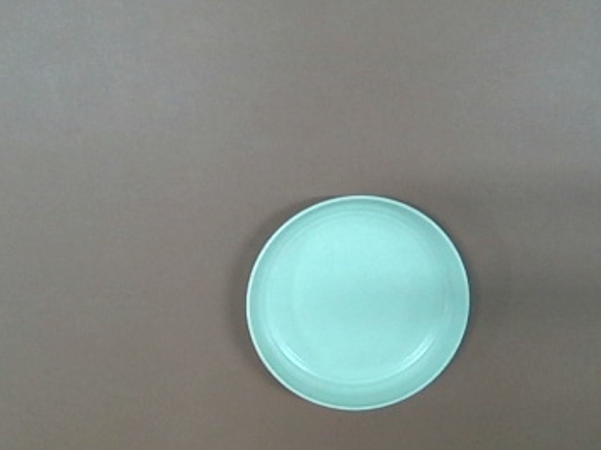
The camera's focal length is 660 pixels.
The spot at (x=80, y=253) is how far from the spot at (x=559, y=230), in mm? 439 mm.
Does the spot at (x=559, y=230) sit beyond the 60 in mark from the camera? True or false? False.
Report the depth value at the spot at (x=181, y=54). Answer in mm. 567 mm.
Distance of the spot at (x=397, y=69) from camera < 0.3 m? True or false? False.
